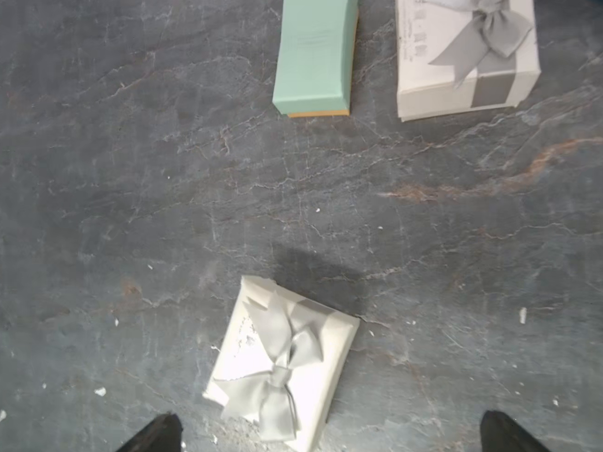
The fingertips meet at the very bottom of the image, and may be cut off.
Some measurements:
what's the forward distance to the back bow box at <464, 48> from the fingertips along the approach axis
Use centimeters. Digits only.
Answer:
13.7
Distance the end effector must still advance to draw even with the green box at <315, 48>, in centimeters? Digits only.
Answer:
17.6
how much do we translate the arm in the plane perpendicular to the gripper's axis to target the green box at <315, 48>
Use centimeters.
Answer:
1.4 left, then 10.9 up
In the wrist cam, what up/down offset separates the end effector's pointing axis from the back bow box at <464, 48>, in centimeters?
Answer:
10.5 up
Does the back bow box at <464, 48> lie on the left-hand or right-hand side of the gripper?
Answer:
right
